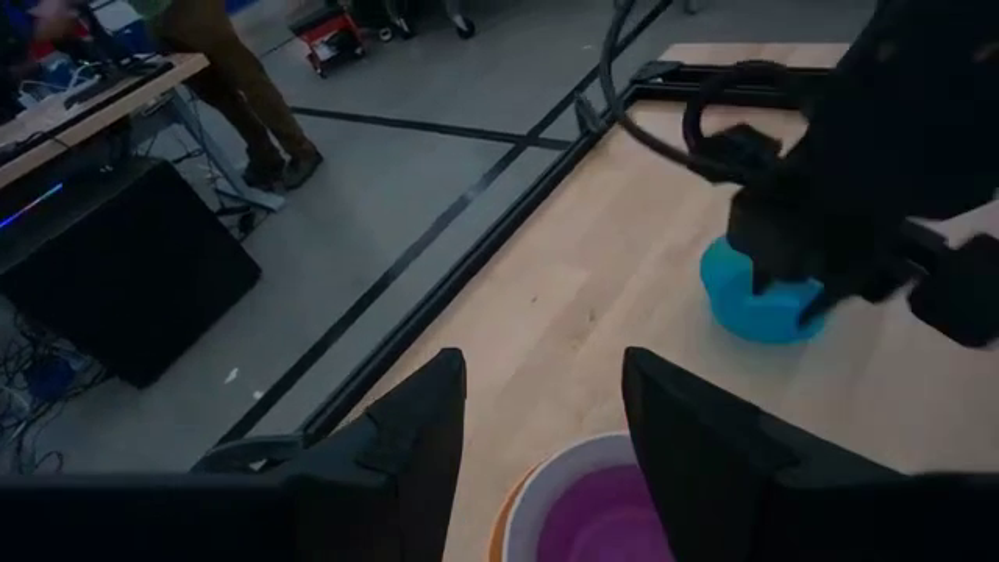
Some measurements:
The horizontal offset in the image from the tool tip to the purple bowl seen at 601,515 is 56 millimeters to the right.
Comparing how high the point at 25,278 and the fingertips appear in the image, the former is higher.
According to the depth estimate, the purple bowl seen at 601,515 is 339 millimeters from the camera.
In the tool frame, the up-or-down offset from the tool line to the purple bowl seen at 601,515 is 206 millimeters down.
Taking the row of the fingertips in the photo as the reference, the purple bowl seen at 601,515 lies below it.
